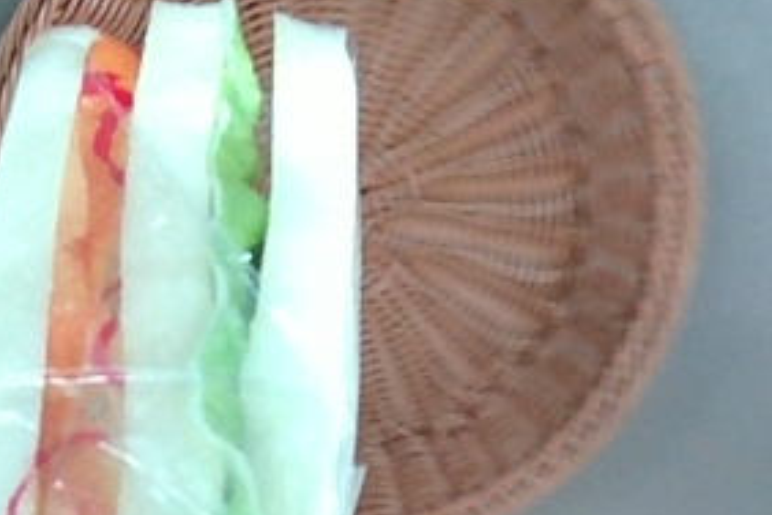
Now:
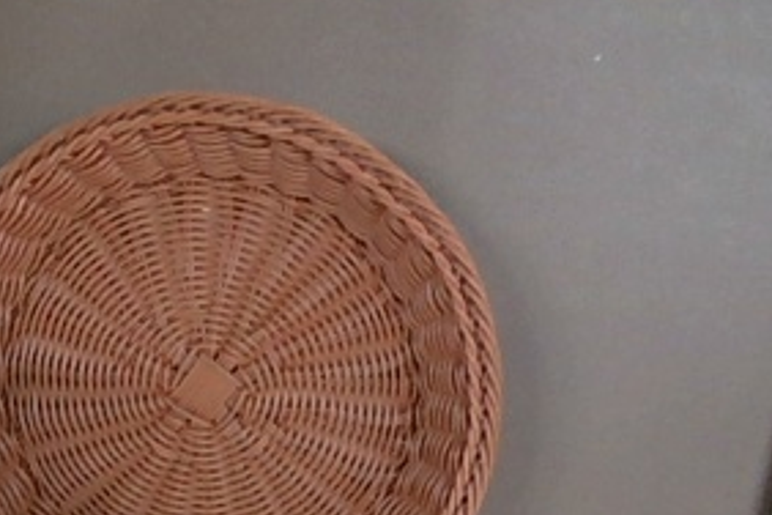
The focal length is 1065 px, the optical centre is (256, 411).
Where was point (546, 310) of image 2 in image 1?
[749, 165]
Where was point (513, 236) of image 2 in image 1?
[726, 67]
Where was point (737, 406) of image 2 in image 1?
out of view
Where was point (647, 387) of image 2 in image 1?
out of view
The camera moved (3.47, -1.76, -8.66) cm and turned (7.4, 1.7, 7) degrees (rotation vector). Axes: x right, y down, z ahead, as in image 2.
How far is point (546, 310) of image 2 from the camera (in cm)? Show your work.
In image 1: (749, 165)
Lens distortion: small
Corrected for the turn = (749, 165) rotated by (-7.4, -1.7, -7) degrees = (676, 255)
Disparity in x = 676 − 546 = 130 px
Pixels from centre = 676 − 256 = 420 px
Depth = (focal length × move right − pixels from centre × move ahead) ÷ disparity = (1065 × 3.47 − 420 × (-8.66)) ÷ 130 = (3695.55 − (-3637.2)) ÷ 130 = 7332.75 ÷ 130 = 56.4 cm
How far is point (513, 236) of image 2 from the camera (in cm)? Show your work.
In image 1: (726, 67)
Lens distortion: small
Corrected for the turn = (726, 67) rotated by (-7.4, -1.7, -7) degrees = (638, 167)
Disparity in x = 638 − 513 = 125 px
Pixels from centre = 638 − 256 = 382 px
Depth = (focal length × move right − pixels from centre × move ahead) ÷ disparity = (1065 × 3.47 − 382 × (-8.66)) ÷ 125 = (3695.55 − (-3308.12)) ÷ 125 = 7003.67 ÷ 125 = 56.0 cm
